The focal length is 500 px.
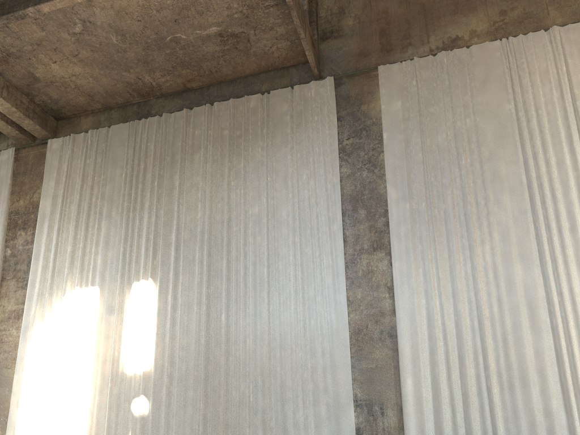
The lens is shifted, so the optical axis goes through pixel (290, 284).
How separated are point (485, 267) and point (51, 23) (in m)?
9.97

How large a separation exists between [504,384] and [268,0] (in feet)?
27.9

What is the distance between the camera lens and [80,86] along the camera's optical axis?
12.2 m

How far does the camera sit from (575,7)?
9994 mm

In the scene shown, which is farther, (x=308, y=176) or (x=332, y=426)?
(x=308, y=176)

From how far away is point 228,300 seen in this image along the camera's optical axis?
33.8ft

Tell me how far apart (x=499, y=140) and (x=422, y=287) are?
3222 mm

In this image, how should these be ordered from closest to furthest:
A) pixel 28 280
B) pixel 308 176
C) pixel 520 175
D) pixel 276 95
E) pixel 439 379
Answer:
pixel 439 379 → pixel 520 175 → pixel 308 176 → pixel 276 95 → pixel 28 280

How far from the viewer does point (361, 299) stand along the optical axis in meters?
9.63

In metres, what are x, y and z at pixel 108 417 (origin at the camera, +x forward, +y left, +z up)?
(10.30, 3.76, -2.74)

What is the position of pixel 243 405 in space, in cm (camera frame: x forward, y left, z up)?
(955, 90, -232)

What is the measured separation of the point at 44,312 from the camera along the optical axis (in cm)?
1152

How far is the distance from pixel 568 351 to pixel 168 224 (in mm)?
8321

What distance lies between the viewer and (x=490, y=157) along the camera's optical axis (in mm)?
9488

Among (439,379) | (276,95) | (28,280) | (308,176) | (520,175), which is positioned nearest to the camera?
(439,379)

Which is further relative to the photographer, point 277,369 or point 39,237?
point 39,237

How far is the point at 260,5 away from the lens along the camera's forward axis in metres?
10.0

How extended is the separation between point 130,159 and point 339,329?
6707 millimetres

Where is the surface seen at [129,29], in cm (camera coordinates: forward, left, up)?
(1052, 338, 539)

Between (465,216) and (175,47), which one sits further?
(175,47)

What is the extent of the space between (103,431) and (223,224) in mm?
5026

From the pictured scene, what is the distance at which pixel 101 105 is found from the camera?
12.9 metres

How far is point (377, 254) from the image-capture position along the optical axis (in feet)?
32.1
